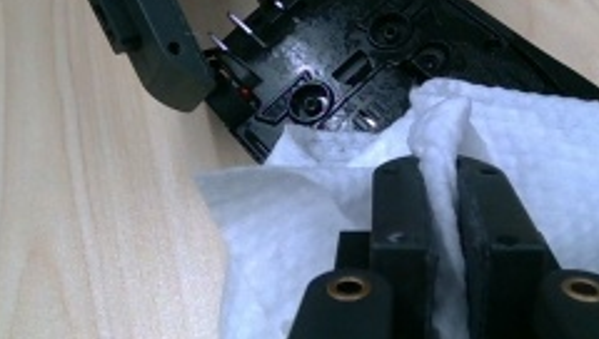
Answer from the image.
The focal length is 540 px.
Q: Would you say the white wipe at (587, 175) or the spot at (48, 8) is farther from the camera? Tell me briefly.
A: My answer is the spot at (48, 8).
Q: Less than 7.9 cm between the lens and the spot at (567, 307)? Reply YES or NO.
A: YES
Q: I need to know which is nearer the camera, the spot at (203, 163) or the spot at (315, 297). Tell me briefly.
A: Closer: the spot at (315, 297)
